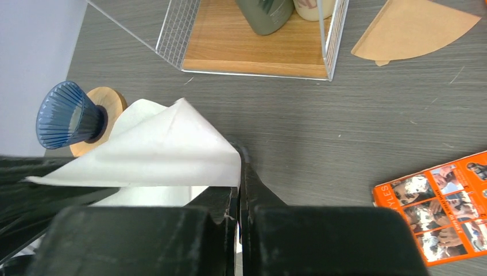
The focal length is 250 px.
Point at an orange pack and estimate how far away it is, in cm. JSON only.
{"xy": [437, 196], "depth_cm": 29.0}
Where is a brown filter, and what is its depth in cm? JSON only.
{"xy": [414, 26], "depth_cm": 35.6}
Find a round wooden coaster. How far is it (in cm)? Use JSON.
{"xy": [104, 96], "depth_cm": 37.7}
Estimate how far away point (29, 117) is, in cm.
67.3
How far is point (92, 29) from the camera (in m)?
0.683
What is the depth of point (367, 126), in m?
0.357
